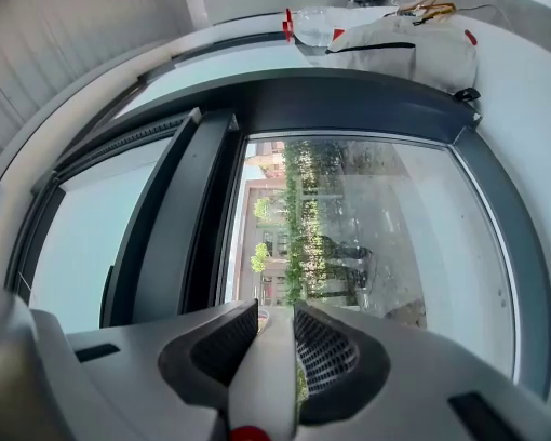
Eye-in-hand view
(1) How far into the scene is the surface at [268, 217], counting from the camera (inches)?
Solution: 11.4 in.
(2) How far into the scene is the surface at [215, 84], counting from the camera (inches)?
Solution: 10.1 in.
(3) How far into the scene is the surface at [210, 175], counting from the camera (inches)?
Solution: 7.9 in.
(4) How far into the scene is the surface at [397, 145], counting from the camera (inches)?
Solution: 13.9 in.
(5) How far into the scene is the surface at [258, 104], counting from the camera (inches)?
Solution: 11.2 in.
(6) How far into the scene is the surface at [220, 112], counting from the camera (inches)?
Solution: 11.1 in.
